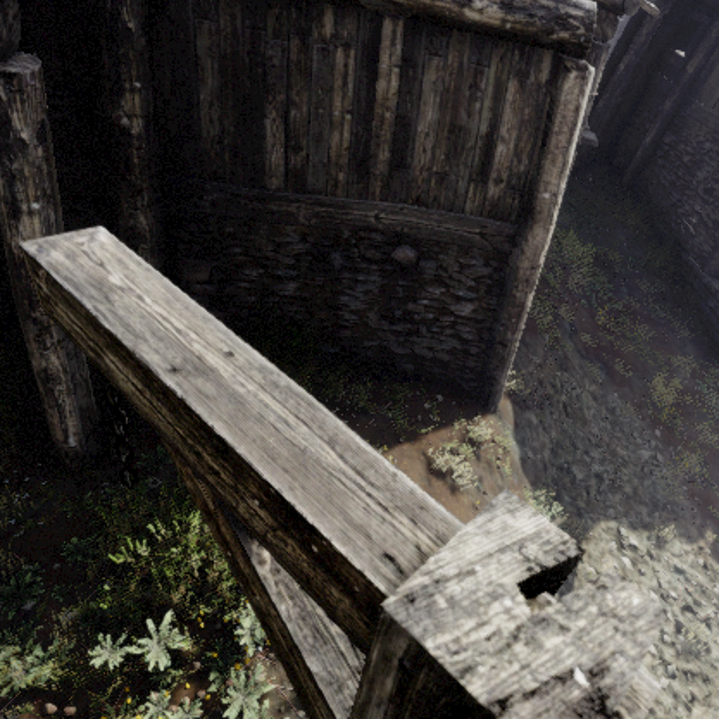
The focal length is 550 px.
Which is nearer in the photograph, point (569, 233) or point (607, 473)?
point (607, 473)

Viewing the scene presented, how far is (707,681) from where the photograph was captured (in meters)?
7.81

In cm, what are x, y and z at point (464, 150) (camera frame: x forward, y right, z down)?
(625, 125, -246)

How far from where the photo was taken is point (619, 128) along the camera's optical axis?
57.5ft

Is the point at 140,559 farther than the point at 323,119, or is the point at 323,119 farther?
the point at 323,119

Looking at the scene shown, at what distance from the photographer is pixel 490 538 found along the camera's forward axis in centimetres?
81

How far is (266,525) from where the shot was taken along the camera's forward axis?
1.04 m

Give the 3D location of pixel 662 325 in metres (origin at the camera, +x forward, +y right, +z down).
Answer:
(12.90, 7.57, -0.87)

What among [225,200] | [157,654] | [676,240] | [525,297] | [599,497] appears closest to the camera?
[157,654]

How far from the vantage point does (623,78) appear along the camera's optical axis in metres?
14.6

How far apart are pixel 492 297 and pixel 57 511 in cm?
560

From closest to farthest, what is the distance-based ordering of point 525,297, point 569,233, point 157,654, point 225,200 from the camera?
point 157,654, point 225,200, point 525,297, point 569,233

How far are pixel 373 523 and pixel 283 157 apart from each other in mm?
6135

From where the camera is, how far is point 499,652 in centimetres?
69

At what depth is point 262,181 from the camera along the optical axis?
6679 mm

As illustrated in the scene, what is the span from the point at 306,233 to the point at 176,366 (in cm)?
613

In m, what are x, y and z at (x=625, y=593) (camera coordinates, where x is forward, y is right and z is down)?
(0.76, 0.38, 0.33)

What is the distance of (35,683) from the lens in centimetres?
484

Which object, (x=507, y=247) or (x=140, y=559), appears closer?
(x=140, y=559)

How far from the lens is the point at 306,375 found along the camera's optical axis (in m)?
7.86

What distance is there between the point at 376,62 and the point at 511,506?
5984mm

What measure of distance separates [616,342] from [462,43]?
337 inches

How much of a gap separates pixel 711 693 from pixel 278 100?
9.88m
